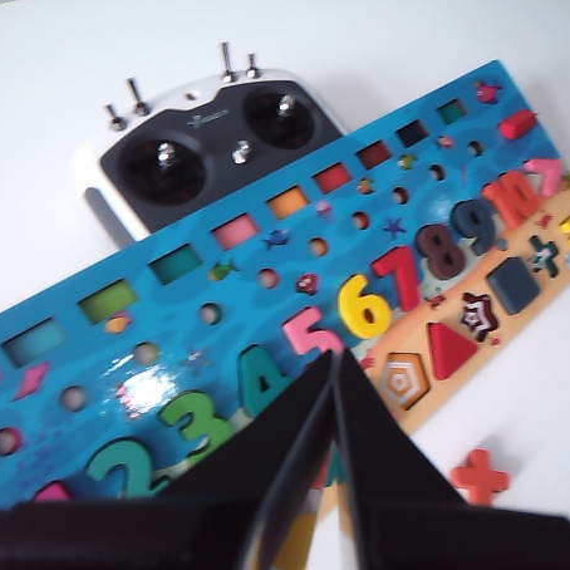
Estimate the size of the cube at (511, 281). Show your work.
Real span ≈ 3.4 cm
Endpoints: (499, 265), (528, 305)
Span in the image = √((528 − 499)² + (305 − 265)²) = 49 px
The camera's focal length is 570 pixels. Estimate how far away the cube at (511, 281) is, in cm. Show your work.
Depth = focal length × real span / span in the image = 570 × 3.4 / 49 = 39.6 cm
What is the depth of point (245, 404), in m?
0.282
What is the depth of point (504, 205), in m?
0.389
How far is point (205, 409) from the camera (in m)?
0.274
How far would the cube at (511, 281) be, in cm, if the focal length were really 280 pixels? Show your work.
Depth = focal length × real span / span in the image = 280 × 3.4 / 49 = 19.4 cm
